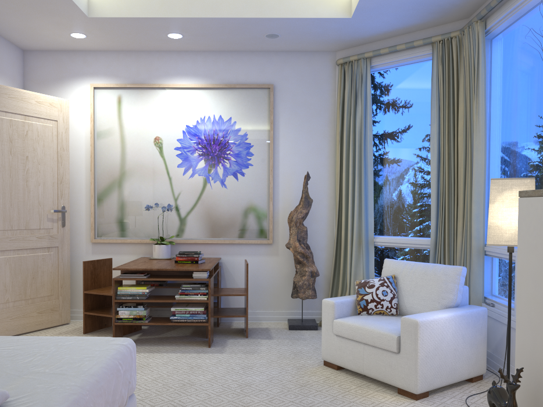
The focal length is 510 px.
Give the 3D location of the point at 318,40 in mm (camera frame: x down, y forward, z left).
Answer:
(-1396, 4490, -401)

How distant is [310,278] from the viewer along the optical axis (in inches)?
175

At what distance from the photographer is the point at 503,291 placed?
3.34 metres

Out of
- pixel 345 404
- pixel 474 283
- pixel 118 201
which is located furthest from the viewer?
pixel 118 201

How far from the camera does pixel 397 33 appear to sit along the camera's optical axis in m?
4.30

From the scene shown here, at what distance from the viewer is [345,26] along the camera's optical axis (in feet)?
13.6

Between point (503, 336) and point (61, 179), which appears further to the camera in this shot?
point (61, 179)

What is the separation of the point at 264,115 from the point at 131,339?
9.88ft

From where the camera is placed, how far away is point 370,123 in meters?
4.50

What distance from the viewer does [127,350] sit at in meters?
2.03

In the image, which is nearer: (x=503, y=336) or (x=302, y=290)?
(x=503, y=336)

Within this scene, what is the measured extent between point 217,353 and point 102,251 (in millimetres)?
1710

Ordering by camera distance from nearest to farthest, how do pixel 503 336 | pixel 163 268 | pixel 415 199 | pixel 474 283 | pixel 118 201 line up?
1. pixel 503 336
2. pixel 474 283
3. pixel 163 268
4. pixel 415 199
5. pixel 118 201

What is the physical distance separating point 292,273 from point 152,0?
2.58 meters

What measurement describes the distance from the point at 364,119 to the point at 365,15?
894 millimetres

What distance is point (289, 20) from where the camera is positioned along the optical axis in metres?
4.01

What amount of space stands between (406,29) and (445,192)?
135cm

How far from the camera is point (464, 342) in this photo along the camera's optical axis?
304 cm

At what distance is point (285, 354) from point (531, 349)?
2.00 meters

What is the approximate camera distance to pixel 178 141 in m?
4.76

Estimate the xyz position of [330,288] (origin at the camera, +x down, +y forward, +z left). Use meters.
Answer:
(0.78, 4.69, -0.54)

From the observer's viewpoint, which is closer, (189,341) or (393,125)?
(189,341)

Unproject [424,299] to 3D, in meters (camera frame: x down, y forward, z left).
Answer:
(0.61, 3.25, -0.97)
